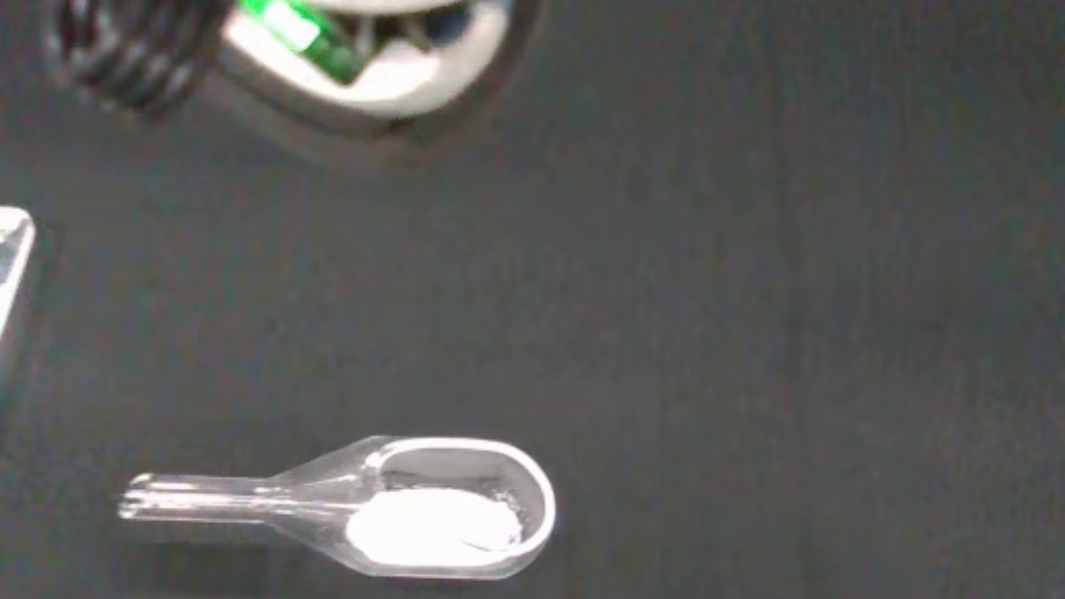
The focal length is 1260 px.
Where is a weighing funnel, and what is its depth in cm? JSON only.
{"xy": [424, 521], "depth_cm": 32.4}
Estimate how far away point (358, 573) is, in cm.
32.3
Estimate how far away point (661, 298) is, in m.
0.381
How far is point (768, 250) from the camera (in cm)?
39.6
